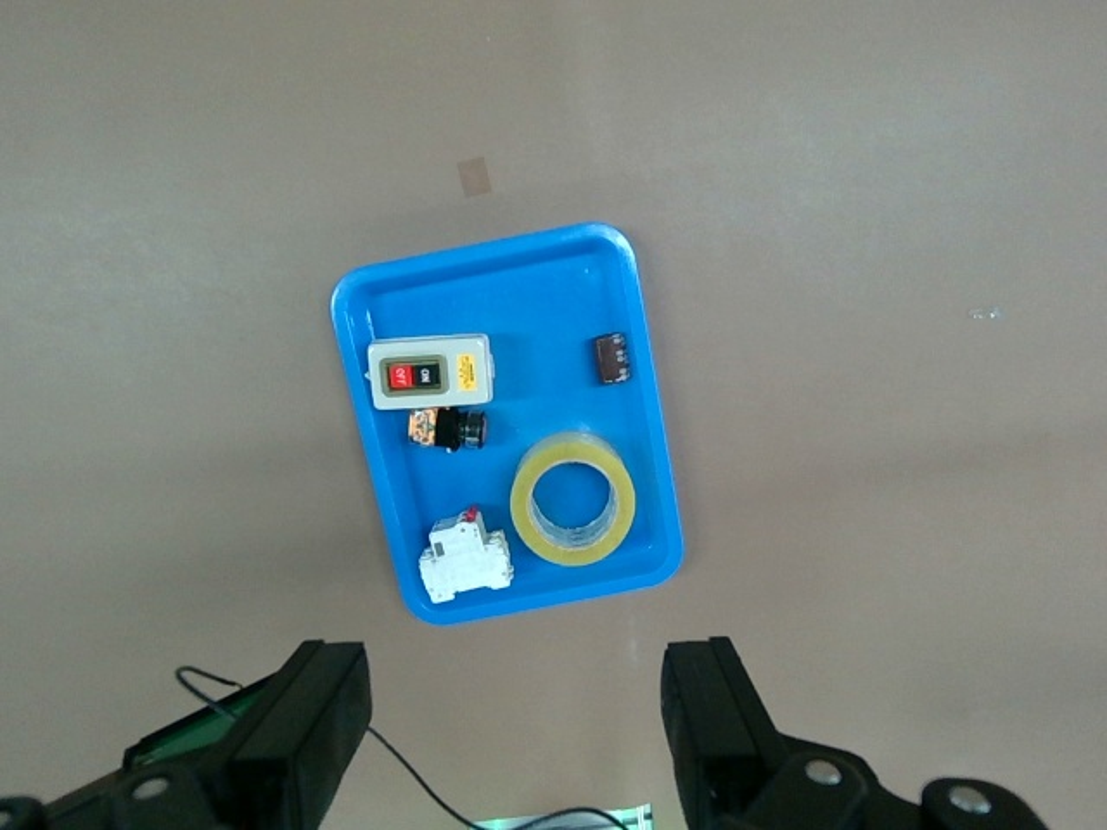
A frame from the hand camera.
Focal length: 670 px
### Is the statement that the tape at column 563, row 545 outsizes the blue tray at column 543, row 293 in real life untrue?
yes

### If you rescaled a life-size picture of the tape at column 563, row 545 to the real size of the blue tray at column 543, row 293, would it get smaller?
no

